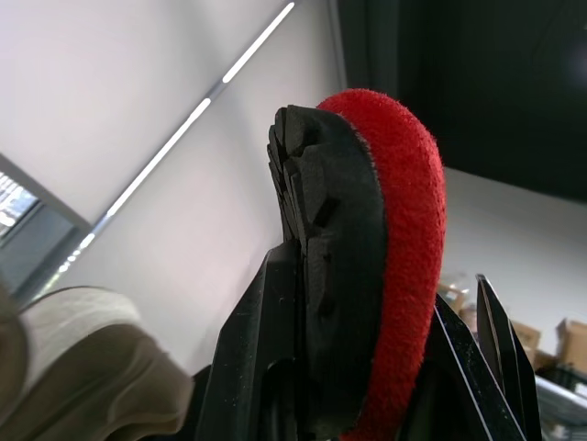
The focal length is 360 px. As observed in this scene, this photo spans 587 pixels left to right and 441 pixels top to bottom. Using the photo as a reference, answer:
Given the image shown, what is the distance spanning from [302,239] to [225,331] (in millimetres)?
24

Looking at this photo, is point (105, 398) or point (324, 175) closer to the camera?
point (324, 175)

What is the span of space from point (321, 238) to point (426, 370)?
1.12 inches

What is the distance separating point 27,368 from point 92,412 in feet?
0.137

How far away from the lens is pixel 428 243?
5.8 centimetres

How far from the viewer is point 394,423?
60 mm

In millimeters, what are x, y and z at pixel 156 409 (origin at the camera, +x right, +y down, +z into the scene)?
(-76, 103, 198)

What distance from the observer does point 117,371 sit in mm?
204

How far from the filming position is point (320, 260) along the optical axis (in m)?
0.064

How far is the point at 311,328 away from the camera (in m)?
0.065

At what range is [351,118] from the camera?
72mm

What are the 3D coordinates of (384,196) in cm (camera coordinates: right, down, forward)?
(1.5, -0.4, 6.1)

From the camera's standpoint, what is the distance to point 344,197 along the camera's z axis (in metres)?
0.063

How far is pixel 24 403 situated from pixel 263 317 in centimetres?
19.0

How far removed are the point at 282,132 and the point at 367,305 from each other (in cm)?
5.3

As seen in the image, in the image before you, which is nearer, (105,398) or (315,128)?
(315,128)

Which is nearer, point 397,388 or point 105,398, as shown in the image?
point 397,388

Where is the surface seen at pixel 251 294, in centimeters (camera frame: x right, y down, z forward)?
(-0.8, 1.4, 7.2)

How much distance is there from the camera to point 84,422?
0.185 m

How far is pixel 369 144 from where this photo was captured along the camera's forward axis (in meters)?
0.066
